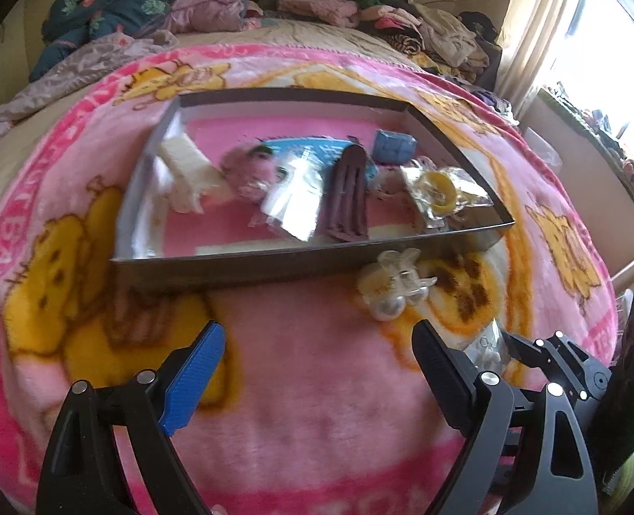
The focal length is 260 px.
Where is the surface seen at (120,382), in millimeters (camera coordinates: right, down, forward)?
(-113, 72, 105)

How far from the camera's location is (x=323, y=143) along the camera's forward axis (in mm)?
249

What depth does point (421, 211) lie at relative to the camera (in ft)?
0.584

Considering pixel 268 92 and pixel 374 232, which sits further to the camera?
pixel 268 92

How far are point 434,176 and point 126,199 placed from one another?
220 mm

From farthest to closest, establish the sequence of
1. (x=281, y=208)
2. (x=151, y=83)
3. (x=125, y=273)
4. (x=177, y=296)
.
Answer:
(x=151, y=83), (x=281, y=208), (x=177, y=296), (x=125, y=273)

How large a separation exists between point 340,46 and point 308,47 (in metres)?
0.234

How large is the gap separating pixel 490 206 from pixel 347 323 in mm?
184

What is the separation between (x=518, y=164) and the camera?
0.372 metres

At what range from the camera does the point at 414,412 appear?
0.133 metres

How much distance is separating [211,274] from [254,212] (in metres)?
0.070

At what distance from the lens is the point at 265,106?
263mm

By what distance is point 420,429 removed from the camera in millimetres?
127

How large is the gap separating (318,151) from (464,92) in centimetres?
60.6

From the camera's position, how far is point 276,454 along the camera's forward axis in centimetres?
10.9

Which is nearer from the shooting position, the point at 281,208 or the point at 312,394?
the point at 312,394

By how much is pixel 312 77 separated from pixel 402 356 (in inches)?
17.22

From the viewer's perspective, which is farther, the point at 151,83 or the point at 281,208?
the point at 151,83

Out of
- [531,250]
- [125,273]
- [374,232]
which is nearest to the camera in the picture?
[125,273]

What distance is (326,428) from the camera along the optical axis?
0.122m

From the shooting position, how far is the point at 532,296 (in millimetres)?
197

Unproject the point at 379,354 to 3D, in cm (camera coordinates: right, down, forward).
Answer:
(3.8, 5.9, 14.9)

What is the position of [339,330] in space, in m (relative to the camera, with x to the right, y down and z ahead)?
(0.013, 0.044, 0.151)
